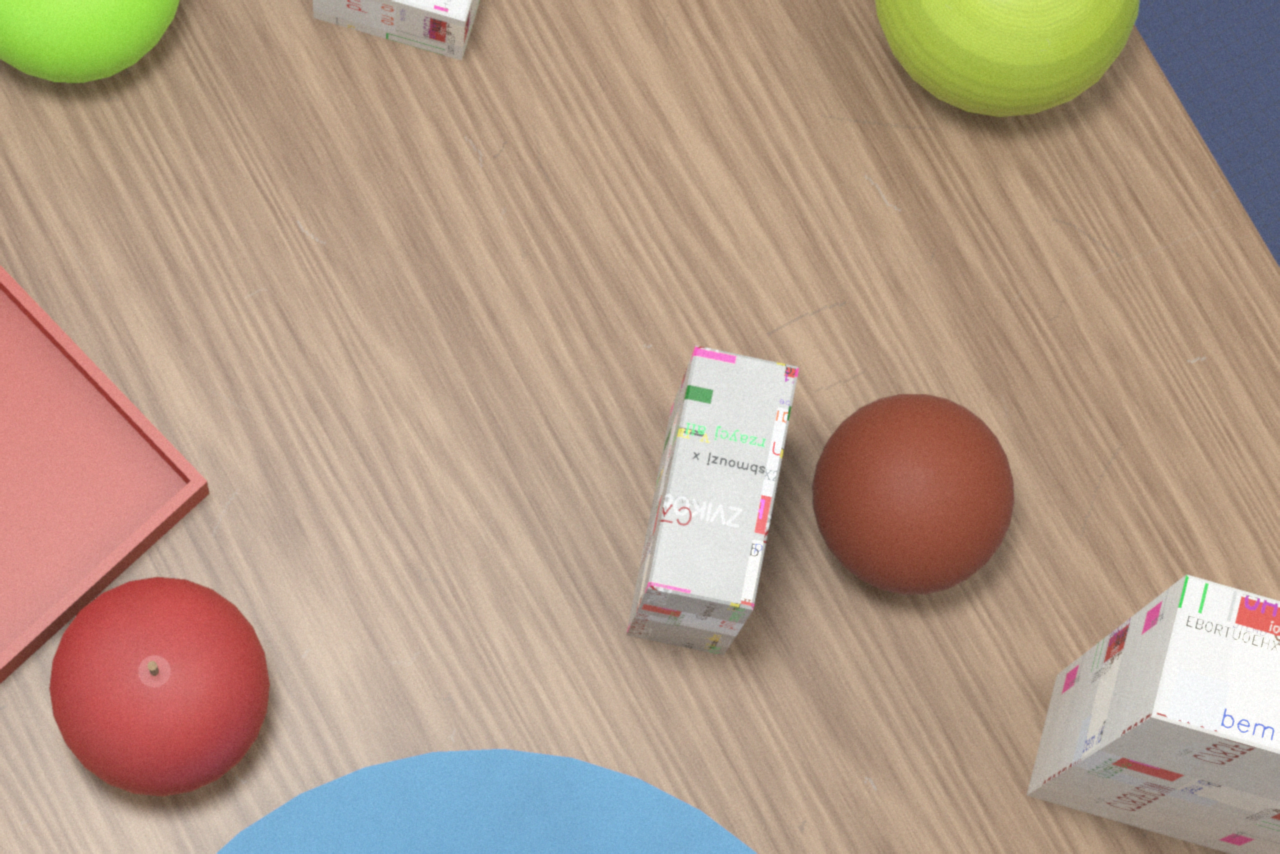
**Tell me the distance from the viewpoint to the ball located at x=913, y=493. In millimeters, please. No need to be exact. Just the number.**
972

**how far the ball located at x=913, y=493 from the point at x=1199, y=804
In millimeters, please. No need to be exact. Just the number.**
114

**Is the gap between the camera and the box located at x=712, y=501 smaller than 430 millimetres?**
nope

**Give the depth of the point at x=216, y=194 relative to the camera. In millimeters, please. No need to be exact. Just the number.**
1033

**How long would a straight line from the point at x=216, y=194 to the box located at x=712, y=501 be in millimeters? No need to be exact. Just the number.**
190

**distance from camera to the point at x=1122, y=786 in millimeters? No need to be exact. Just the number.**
955

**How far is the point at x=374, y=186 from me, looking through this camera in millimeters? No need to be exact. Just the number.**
1037

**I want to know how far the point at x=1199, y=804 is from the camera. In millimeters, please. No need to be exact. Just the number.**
949

